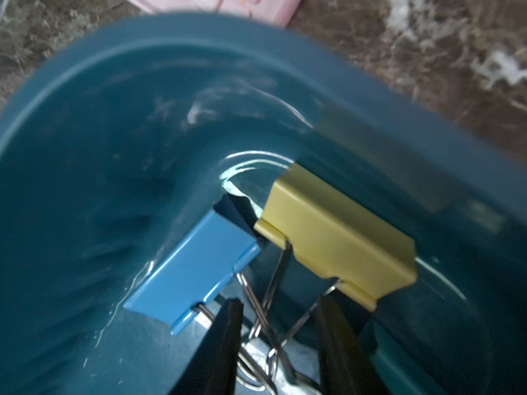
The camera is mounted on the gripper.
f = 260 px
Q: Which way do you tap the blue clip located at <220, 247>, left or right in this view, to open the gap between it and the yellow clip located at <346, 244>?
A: left
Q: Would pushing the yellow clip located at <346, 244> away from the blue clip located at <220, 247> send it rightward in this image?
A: yes
